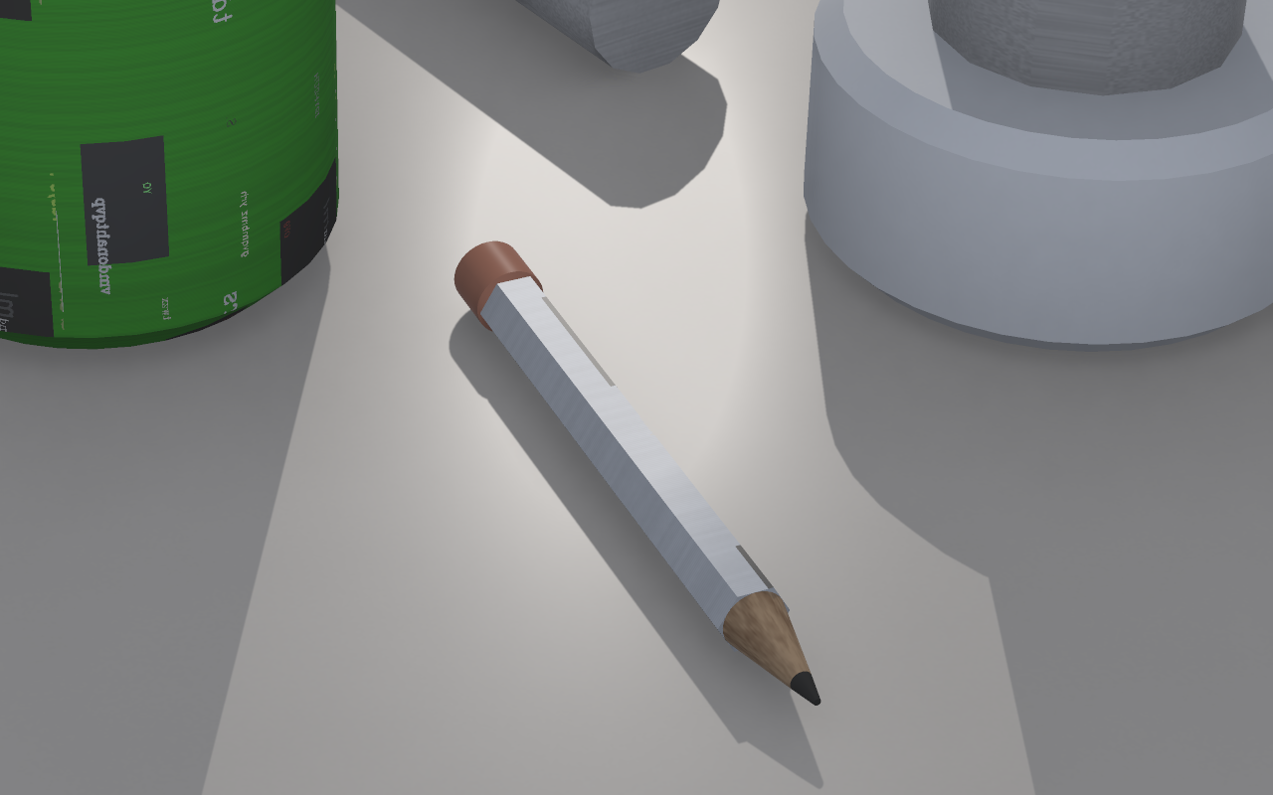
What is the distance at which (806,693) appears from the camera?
46.2 centimetres

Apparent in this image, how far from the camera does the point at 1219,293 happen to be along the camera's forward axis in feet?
1.739

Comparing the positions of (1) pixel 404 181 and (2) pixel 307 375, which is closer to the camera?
(2) pixel 307 375

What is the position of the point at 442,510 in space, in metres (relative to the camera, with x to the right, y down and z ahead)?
(-0.026, 0.015, 0.500)

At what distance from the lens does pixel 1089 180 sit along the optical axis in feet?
1.686

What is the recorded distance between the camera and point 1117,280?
52.3 cm

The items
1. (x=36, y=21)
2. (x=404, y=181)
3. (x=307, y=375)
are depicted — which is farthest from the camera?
(x=404, y=181)

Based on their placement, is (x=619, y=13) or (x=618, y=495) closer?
(x=618, y=495)

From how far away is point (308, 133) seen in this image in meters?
0.525

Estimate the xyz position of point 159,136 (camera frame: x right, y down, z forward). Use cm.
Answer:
(-6.4, -3.5, 50.4)

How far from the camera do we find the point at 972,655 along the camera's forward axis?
47.8 cm

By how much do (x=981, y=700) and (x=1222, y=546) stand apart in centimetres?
4.8

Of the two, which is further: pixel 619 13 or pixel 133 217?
pixel 619 13

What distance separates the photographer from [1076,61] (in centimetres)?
52.2

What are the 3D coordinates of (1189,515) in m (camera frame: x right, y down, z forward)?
(0.074, 0.016, 0.504)

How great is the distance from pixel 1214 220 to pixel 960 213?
0.035 metres

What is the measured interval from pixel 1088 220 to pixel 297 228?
0.361 feet

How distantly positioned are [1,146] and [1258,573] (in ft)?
0.575

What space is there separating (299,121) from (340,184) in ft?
0.146

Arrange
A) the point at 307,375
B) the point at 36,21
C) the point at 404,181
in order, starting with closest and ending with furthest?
the point at 36,21, the point at 307,375, the point at 404,181

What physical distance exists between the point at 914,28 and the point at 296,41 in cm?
8.9

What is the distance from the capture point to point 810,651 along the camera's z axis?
0.478 meters

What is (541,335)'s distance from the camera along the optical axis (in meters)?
0.517
